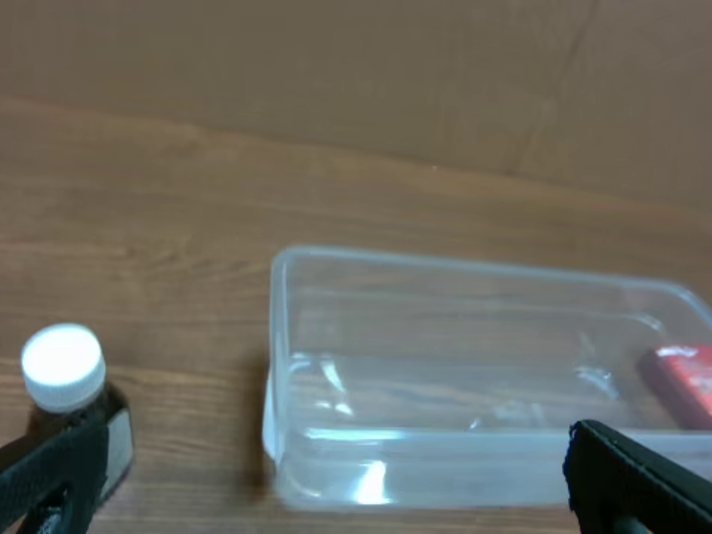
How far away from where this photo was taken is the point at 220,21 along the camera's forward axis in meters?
0.526

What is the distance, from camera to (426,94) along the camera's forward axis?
610 mm

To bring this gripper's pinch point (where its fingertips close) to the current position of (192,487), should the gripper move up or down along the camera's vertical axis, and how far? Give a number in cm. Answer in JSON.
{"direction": "down", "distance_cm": 9.3}

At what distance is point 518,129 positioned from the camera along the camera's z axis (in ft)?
2.156

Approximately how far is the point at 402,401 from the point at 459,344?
0.067 m

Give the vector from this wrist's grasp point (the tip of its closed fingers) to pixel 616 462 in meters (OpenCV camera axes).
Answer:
(0.048, -0.002, -0.014)

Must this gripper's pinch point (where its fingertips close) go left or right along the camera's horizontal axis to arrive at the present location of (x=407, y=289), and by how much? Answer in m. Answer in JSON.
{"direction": "right", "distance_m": 0.040}

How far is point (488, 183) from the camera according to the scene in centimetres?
66.2

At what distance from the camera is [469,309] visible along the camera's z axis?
14.03 inches

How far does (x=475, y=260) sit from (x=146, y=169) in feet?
1.180

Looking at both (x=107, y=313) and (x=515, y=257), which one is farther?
(x=515, y=257)

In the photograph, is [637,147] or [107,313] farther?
[637,147]

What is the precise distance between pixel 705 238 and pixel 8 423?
821 mm

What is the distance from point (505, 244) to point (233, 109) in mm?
365

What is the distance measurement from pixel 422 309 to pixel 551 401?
0.139m

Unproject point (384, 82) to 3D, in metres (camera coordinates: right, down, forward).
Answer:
(0.035, -0.227, 0.593)

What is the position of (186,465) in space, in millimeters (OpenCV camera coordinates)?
(-101, 118, 281)

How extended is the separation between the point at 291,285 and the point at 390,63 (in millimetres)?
385

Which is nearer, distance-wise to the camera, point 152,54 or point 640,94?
point 152,54

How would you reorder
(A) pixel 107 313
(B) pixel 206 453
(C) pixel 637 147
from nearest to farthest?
1. (B) pixel 206 453
2. (A) pixel 107 313
3. (C) pixel 637 147

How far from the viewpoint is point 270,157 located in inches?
22.70

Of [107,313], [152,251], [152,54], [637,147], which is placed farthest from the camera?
[637,147]

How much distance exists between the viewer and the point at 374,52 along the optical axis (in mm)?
570

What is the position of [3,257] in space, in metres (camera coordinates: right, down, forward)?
(-0.276, -0.008, 0.362)

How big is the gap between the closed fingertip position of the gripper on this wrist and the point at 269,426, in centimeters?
16.6

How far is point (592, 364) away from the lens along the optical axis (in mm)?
425

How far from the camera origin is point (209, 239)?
437mm
